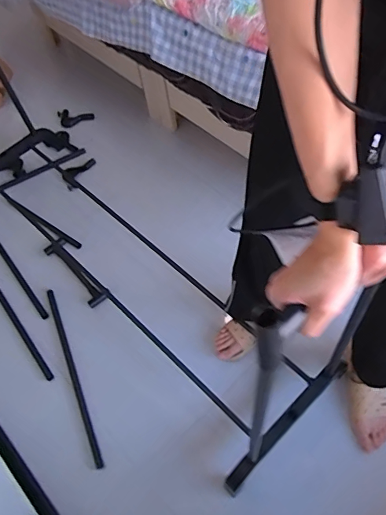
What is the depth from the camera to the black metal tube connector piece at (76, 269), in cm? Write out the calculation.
Edge pixels: (52, 242), (102, 302)
Physical span parallel to the image plane ≈ 25.8 cm
Span in the image = √((102 − 52)² + (302 − 242)²) = 78 px
Focal length ≈ 450 px
Depth = focal length × physical span / span in the image = 450 × 25.8 / 78 = 148.8 cm
